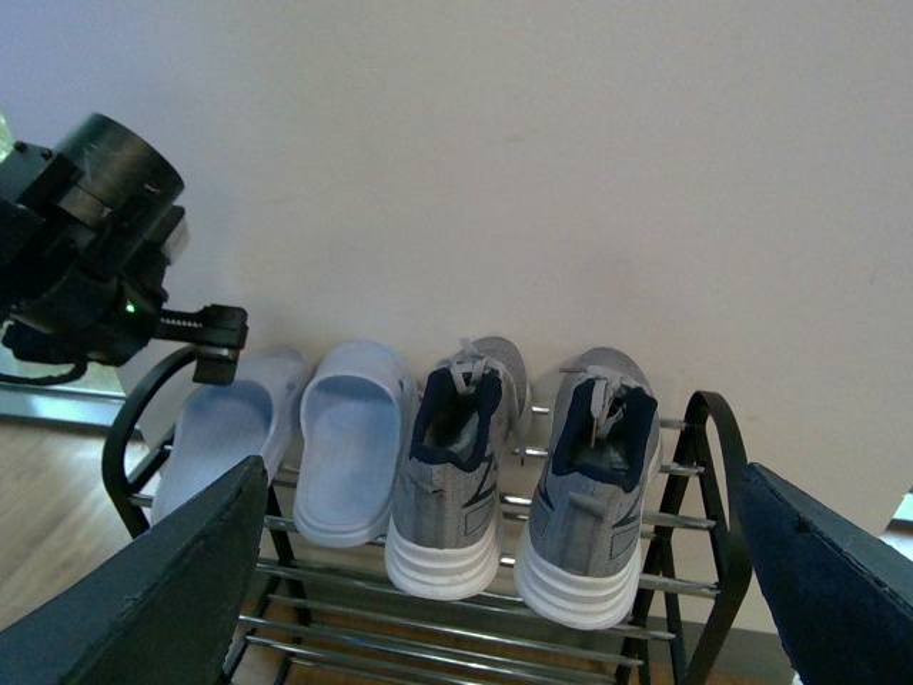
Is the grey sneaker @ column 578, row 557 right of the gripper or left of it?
right

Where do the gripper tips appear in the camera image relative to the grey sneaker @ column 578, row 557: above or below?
above

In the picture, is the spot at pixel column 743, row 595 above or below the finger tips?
below

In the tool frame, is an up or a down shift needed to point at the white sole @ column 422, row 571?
down

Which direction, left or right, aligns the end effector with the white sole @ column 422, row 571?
left

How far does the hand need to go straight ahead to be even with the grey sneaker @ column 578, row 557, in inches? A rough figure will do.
7

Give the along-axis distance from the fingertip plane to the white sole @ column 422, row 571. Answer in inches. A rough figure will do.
7

